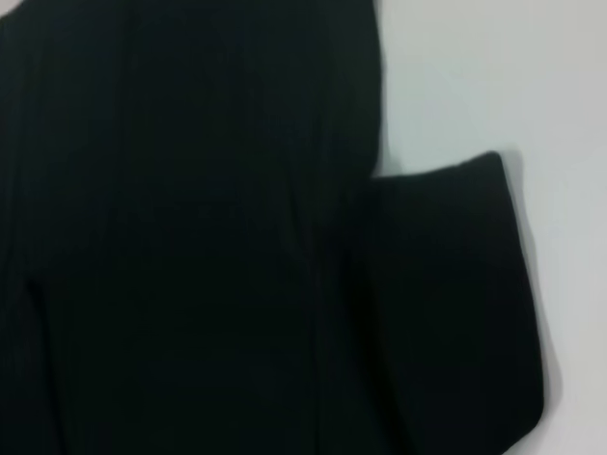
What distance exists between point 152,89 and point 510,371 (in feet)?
1.191

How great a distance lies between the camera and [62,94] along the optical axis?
22.98 inches

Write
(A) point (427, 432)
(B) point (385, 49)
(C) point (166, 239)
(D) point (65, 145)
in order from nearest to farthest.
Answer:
(A) point (427, 432) < (B) point (385, 49) < (C) point (166, 239) < (D) point (65, 145)

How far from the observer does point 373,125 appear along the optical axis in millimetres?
339

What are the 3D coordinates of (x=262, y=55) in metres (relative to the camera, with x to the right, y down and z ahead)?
(-0.029, -0.123, 0.418)

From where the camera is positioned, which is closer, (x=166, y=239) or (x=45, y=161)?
(x=166, y=239)

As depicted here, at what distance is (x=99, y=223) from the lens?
1.551 feet

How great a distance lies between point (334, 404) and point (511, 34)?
0.210 metres

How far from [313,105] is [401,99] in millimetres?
63

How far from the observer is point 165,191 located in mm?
435

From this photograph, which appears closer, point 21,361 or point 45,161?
point 21,361

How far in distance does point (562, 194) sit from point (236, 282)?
0.625ft

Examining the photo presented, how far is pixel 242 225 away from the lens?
37.5cm

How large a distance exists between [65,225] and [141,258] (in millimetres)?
119

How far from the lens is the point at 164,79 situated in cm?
48.4

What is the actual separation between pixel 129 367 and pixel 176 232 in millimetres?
96

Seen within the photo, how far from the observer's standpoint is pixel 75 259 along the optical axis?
1.570 ft

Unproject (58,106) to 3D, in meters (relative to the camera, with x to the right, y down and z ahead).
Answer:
(-0.241, -0.119, 0.581)

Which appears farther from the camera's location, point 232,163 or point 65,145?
point 65,145

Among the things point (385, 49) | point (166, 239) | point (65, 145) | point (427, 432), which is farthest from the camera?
point (65, 145)

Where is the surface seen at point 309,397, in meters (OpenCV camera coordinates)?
(0.003, 0.088, 0.304)

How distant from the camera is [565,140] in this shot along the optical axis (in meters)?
0.274

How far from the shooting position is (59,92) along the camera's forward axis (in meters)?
0.588
